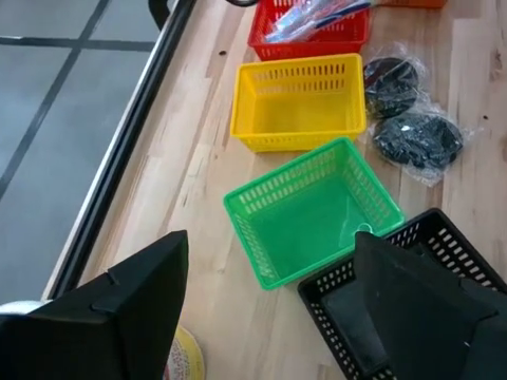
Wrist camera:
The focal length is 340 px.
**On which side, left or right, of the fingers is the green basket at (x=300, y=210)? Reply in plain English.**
Right!

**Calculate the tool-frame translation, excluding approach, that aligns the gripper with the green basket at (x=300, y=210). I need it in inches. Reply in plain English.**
Move 2.3 in right and 4.0 in down.

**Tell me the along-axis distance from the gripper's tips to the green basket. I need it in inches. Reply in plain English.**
Something like 10.9 in.

